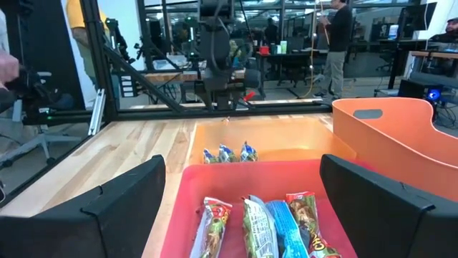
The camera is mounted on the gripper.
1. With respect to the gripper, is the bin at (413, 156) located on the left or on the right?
That's right.
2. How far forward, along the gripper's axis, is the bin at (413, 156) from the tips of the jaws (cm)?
12.0 centimetres in the pointing direction.
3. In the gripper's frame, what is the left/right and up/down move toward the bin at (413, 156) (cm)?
It's 18.2 centimetres to the right and 5.5 centimetres down.
